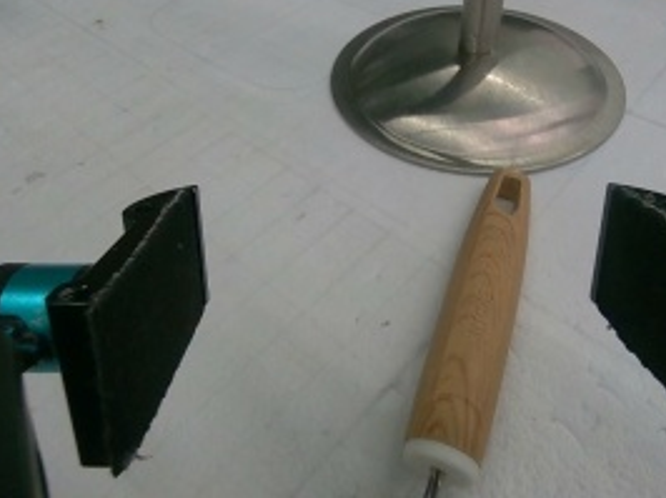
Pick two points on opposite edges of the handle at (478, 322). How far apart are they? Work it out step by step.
Real size ≈ 2.2 cm
Edges: (440, 313), (511, 331)
Size in pixels = √((511 − 440)² + (331 − 313)²) = 73 px
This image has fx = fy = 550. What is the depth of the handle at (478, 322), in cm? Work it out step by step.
Depth = focal length × real size ÷ size in pixels = 550 × 2.2 ÷ 73 = 16.6 cm
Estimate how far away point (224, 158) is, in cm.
24.8
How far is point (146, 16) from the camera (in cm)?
35.1
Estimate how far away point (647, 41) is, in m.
0.299
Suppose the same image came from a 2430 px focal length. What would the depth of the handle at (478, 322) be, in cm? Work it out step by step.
Depth = focal length × real size ÷ size in pixels = 2430 × 2.2 ÷ 73 = 73.2 cm
